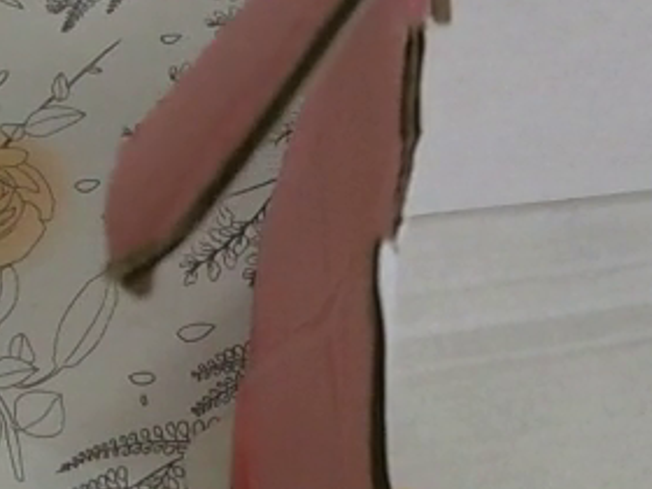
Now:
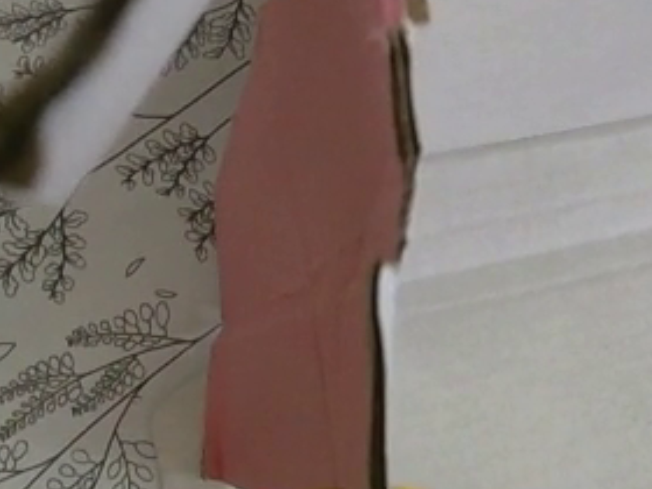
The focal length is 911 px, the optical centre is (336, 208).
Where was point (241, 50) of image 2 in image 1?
hidden
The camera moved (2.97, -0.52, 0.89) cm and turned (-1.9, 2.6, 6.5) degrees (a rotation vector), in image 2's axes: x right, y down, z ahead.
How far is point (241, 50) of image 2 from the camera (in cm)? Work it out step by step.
Same point in image 1: hidden, so can't triangulate
Estimated depth ≈ 19.2 cm
